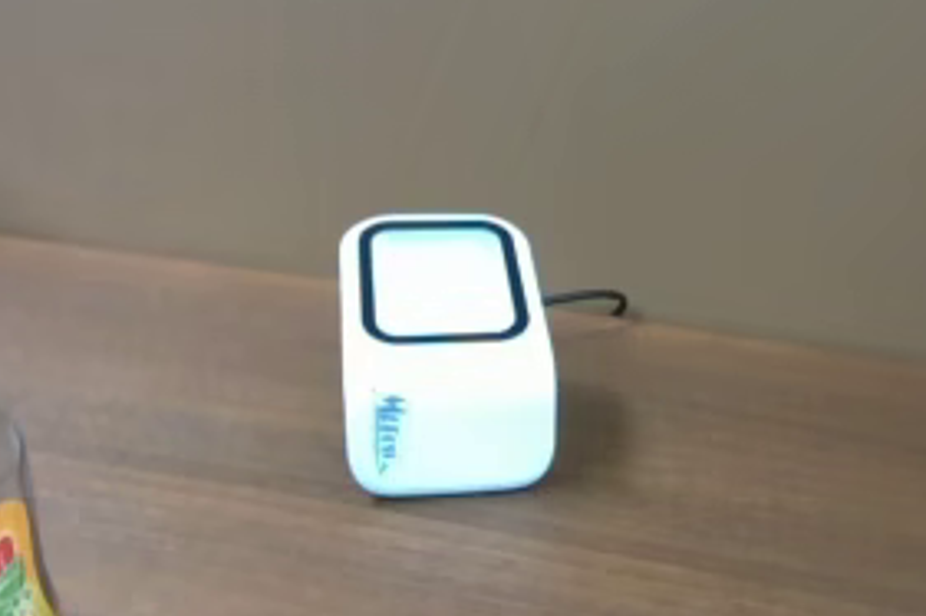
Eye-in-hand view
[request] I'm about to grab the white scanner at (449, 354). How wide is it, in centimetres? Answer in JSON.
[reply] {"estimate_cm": 8.7}
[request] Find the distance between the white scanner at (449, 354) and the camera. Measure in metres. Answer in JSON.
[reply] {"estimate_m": 0.448}
